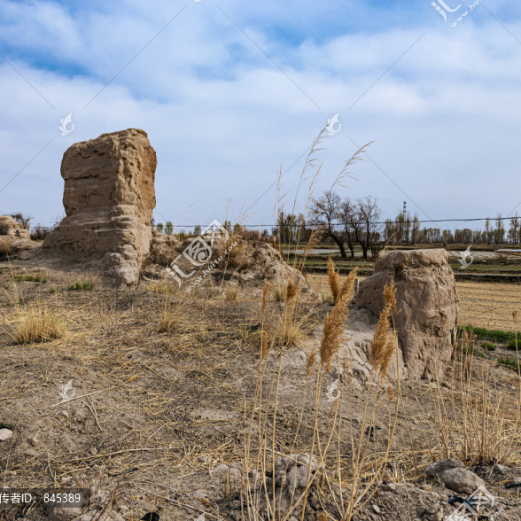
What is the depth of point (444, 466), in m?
2.312
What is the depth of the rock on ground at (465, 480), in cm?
211.9
